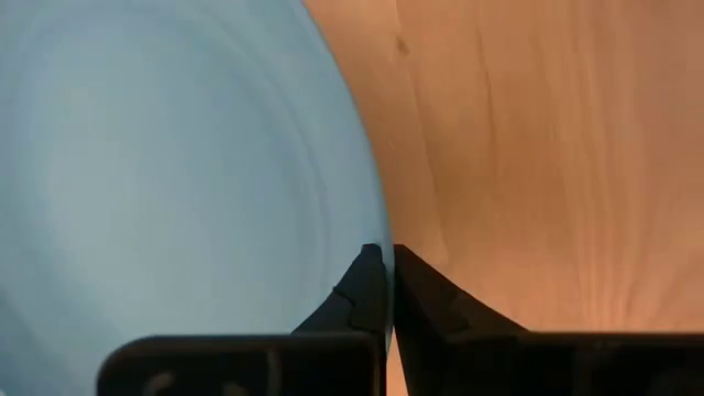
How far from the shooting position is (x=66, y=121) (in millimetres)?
154

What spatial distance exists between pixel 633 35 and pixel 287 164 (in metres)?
0.13

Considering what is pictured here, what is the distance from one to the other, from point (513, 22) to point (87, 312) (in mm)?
223

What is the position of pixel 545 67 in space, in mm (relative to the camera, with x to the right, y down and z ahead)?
(70, -49, 129)

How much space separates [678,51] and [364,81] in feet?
0.36

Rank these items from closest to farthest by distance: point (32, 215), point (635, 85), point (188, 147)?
point (635, 85) → point (188, 147) → point (32, 215)

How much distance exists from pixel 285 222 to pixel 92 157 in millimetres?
94

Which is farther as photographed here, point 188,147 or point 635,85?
point 188,147

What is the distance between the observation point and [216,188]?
0.471ft

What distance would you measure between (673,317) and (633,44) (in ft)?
0.32

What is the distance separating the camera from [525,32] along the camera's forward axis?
12.9 cm

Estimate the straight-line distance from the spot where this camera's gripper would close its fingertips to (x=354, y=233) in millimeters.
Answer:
22

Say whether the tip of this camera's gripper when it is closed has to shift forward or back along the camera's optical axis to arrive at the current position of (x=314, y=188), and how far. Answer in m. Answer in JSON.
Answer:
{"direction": "forward", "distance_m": 0.023}

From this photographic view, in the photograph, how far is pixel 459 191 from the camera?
0.15 meters

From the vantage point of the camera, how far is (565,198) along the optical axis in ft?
0.44

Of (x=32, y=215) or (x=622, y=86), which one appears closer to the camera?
(x=622, y=86)

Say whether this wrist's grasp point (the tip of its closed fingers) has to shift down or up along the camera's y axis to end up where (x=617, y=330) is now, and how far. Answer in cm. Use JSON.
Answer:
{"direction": "down", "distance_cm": 3.1}

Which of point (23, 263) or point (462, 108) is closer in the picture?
point (462, 108)

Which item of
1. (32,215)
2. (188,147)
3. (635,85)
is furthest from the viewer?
(32,215)

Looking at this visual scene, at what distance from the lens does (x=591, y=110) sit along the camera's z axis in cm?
12.7

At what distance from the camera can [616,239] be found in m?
0.13

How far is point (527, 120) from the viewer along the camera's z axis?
0.441 ft

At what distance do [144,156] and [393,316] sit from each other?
124 mm

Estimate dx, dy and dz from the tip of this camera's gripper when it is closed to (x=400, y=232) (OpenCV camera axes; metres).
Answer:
(0.011, -0.005, 0.051)

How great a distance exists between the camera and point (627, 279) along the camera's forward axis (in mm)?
132

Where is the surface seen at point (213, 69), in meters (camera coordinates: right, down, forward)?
(-0.053, -0.050, 0.134)

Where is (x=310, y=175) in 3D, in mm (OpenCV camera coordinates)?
(-16, -10, 132)
